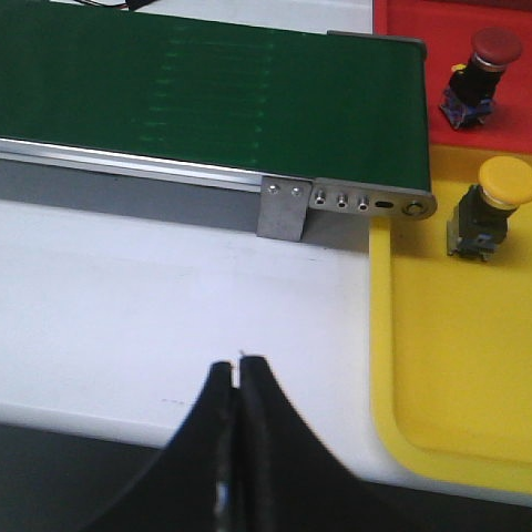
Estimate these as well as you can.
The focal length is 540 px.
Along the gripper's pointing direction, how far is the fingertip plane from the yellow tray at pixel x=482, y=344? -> Roughly 224 mm.
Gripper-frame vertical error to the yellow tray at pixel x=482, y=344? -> Down: 114 mm.
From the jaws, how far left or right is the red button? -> Right: 194 mm.
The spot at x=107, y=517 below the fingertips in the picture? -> Yes.
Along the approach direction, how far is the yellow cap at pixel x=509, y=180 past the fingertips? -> Roughly 243 mm.
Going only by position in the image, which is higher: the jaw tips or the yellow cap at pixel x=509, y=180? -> The yellow cap at pixel x=509, y=180.
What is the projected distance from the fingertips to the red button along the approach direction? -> Roughly 348 mm.
